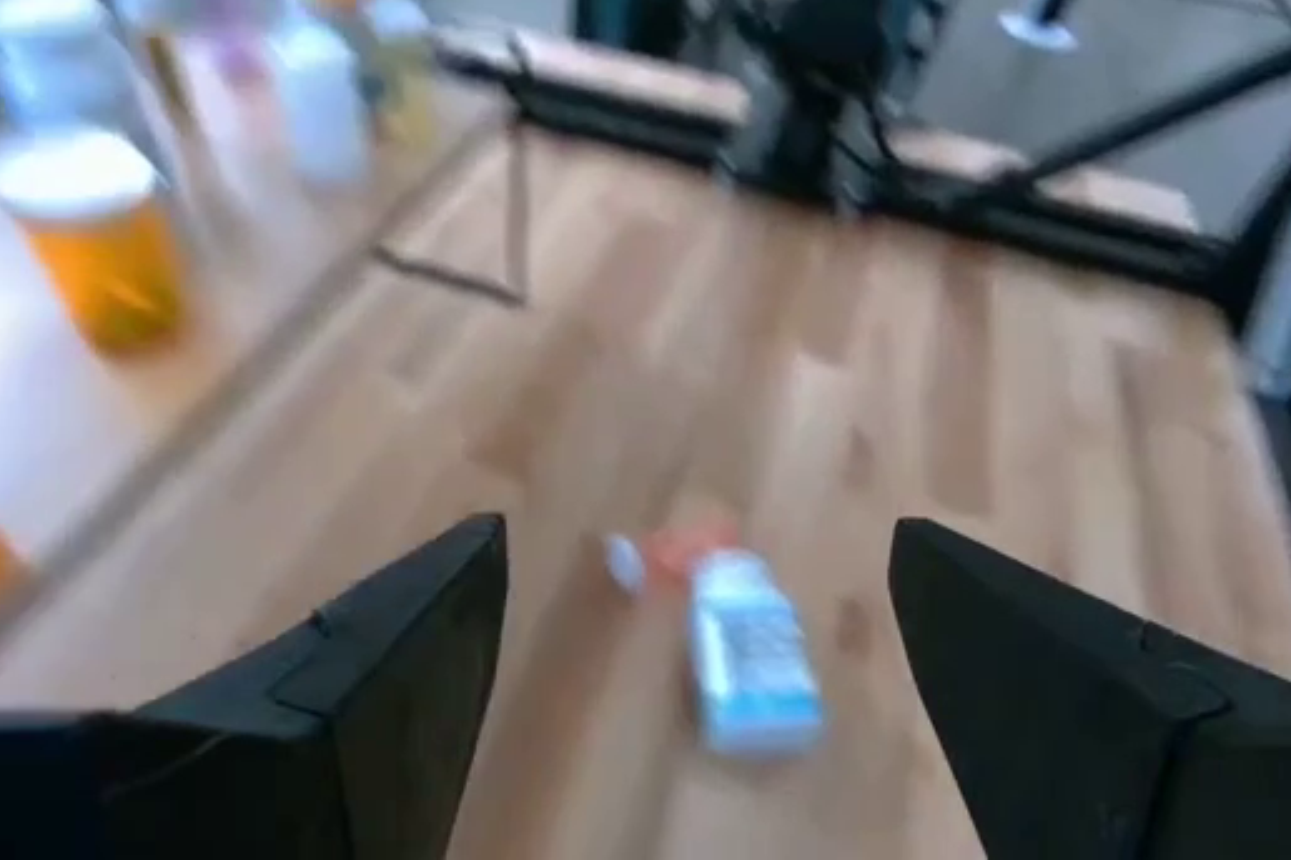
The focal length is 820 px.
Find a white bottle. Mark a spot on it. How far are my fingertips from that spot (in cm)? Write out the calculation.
Where the fingertips would meet: pixel (717, 557), depth ≈ 11.0 cm
White bottle: pixel (750, 660), depth ≈ 35.6 cm
Ahead = object depth - fingertip depth = 35.6 - 11.0 = 24.6 cm
Right of the fingertips ≈ 3.8 cm
Down from the fingertips ≈ 8.9 cm
Straight-line distance = √(ahead² + right² + down²) = √(24.6² + 3.8² + 8.9²) = 26.4 cm
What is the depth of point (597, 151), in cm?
72.6
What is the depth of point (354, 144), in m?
0.39
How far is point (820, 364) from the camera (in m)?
0.56
